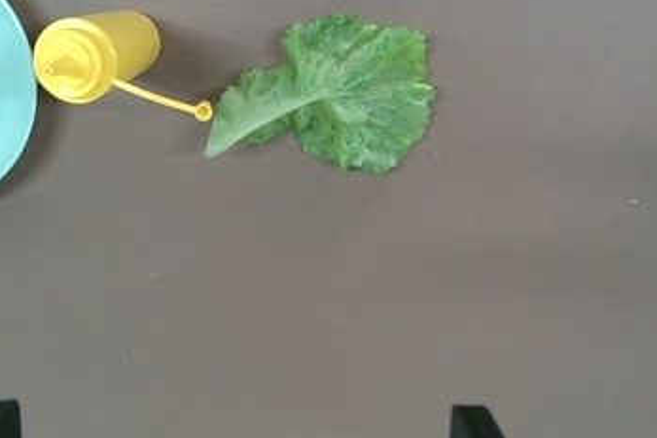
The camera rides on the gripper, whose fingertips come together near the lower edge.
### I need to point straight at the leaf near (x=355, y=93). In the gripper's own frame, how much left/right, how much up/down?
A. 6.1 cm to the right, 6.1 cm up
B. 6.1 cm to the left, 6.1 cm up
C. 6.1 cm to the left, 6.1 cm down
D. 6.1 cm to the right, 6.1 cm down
A

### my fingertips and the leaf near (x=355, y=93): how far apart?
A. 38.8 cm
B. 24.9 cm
A

